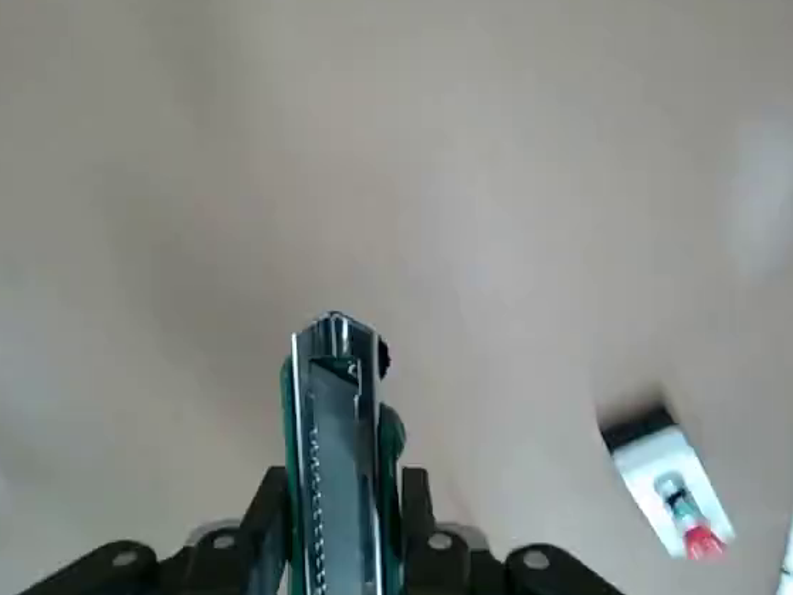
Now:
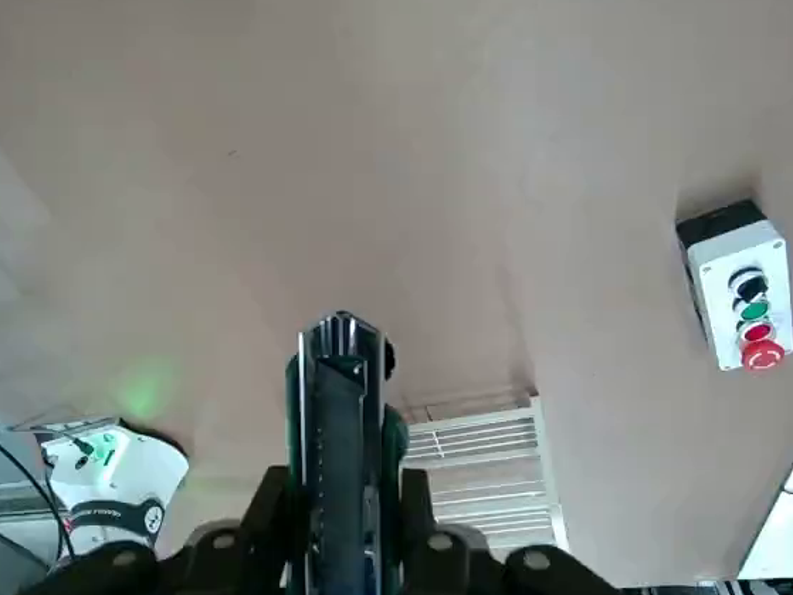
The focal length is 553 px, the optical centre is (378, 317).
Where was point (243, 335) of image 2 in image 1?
hidden
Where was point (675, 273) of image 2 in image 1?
[610, 466]
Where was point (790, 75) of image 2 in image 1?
[670, 312]
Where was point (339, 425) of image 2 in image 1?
moved
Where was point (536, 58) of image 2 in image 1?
[445, 317]
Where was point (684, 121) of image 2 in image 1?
[587, 351]
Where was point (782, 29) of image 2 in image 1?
[652, 281]
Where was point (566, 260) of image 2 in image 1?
[505, 465]
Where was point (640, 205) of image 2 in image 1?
[564, 416]
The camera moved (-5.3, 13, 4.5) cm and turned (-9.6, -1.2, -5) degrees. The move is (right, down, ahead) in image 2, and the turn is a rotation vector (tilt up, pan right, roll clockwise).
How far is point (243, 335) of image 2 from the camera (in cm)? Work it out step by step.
Match in image 1: hidden, so can't triangulate
Depth by eye ≈ 66.0 cm
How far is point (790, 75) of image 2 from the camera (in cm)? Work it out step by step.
Match in image 1: (670, 312)
Lens distortion: small
With the camera's turn undone = (670, 312) rotated by (9.6, 1.2, 5) degrees = (692, 245)
Disparity in y = 245 - 75 = 170 px
Pixels from centre = 245 - 317 = -72 px
Depth = (focal length * move down - pixels from centre * move ahead) / disparity = (553 * 13 - (-72) * 4.5) / 170 = (7189 - (-324)) / 170 = 7513 / 170 = 44.2 cm
